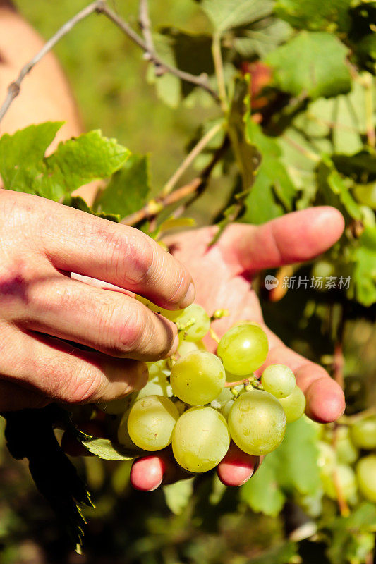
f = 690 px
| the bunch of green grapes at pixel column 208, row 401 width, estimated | 73 millimeters |
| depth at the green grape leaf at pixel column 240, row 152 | 306 millimeters |
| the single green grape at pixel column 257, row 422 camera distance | 229 millimeters |
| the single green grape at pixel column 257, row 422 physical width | 22 millimeters |
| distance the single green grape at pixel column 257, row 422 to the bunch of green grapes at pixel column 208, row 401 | 20 millimeters |
